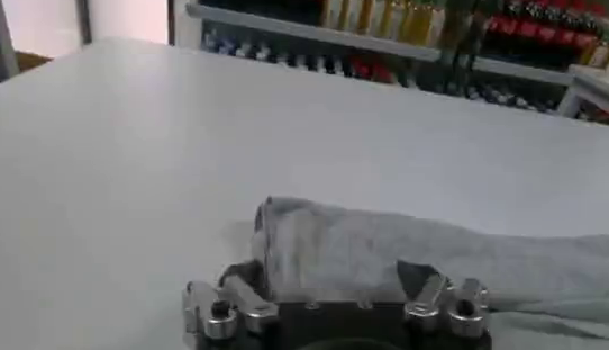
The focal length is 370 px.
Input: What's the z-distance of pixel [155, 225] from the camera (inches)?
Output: Close to 10.0 in.
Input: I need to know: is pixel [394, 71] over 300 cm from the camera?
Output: No
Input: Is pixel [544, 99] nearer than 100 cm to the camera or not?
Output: No
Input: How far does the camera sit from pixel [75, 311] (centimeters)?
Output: Depth: 19.2 cm.
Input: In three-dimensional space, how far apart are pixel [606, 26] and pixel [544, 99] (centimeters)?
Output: About 33.1 cm.
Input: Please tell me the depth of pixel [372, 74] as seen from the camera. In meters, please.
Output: I'd estimate 1.409 m.
